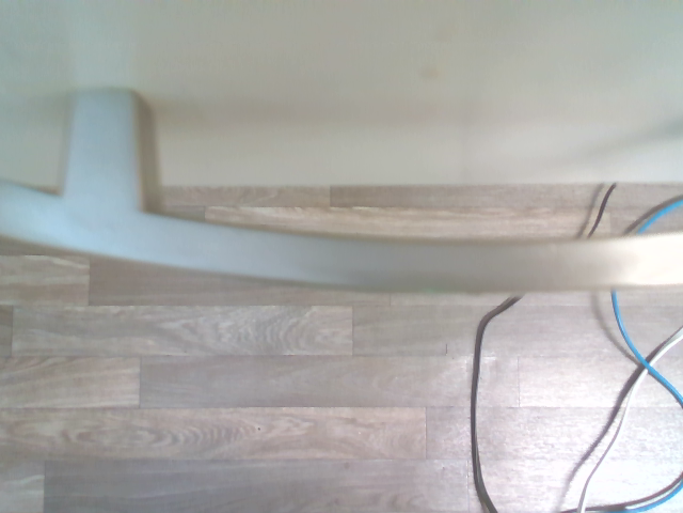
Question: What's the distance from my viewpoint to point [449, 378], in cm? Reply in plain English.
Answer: The estimated depth of point [449, 378] from the camera is 86 cm.

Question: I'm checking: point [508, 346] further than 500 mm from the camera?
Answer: yes

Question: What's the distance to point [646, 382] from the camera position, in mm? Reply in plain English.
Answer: Looking through the camera, point [646, 382] is about 864 mm away.

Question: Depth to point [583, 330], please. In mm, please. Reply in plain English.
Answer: Relative to the camera, point [583, 330] sits at a depth of 869 mm.

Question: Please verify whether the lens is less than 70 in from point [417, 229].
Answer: yes

